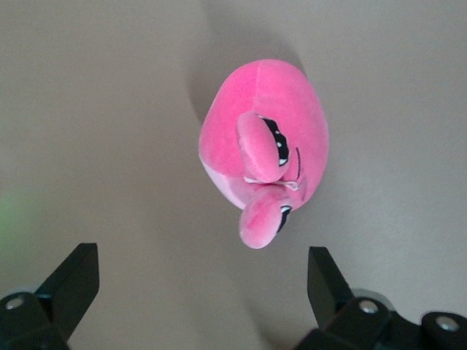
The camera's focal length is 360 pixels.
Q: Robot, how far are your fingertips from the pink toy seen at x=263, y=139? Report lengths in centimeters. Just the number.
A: 13
